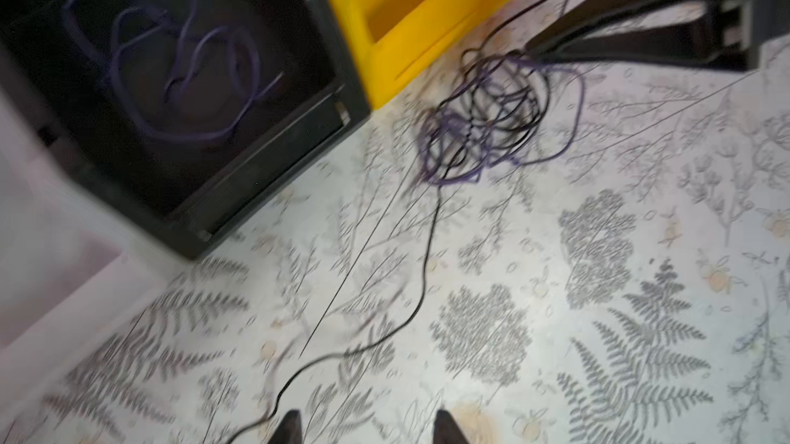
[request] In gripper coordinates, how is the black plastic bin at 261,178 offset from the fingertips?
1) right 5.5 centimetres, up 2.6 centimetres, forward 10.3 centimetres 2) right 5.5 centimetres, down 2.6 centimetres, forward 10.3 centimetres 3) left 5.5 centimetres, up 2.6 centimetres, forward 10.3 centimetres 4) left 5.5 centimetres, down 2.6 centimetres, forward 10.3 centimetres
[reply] 3
